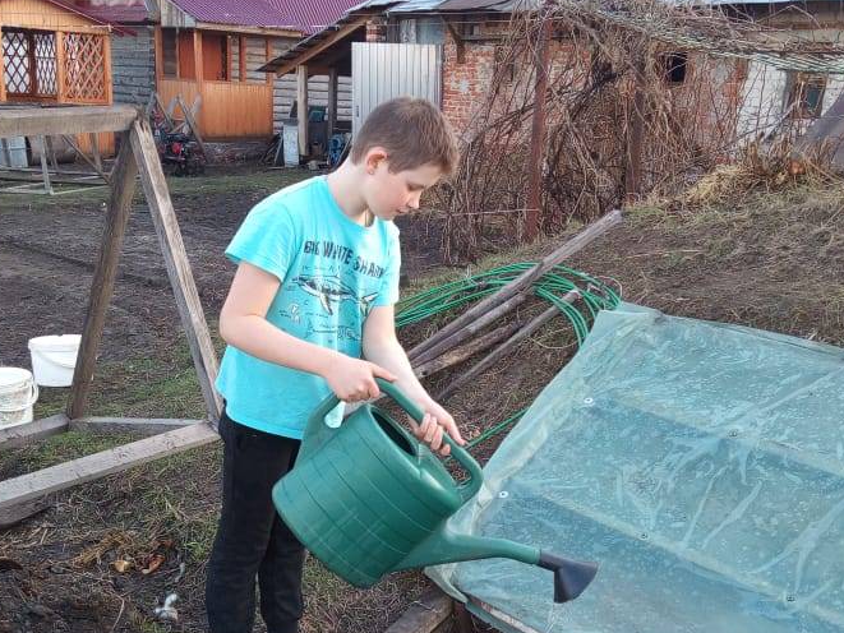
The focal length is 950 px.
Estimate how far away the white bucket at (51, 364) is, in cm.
471.9
